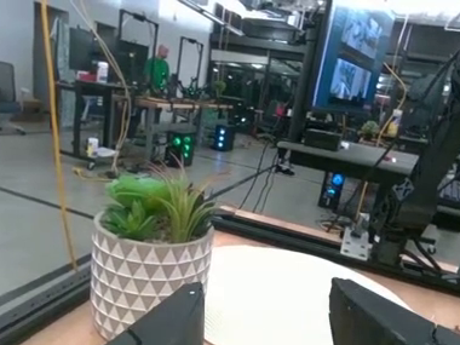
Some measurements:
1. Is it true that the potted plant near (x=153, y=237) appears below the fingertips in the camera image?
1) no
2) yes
1)
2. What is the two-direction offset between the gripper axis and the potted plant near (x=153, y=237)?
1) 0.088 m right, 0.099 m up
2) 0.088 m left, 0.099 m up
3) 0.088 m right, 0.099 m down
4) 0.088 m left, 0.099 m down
4)
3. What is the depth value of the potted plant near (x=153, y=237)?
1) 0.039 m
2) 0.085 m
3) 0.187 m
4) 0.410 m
4)
